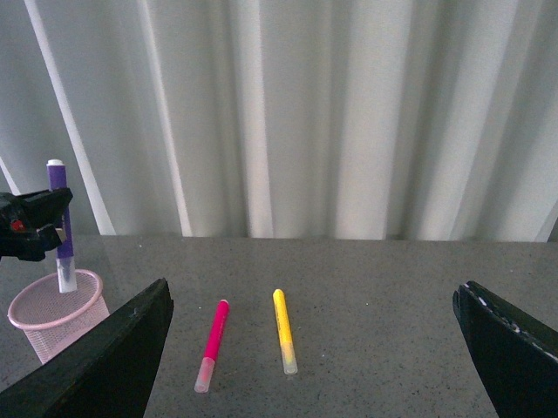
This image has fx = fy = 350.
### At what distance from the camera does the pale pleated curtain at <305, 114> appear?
0.558 meters.

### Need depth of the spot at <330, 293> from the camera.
0.518 meters.

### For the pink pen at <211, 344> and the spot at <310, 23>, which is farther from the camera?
The spot at <310, 23>.

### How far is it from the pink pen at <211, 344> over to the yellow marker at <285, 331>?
0.093 meters.

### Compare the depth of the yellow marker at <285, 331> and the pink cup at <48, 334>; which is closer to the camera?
The pink cup.

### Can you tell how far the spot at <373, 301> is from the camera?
0.499 meters.

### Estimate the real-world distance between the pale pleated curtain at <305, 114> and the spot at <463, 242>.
0.371 meters.

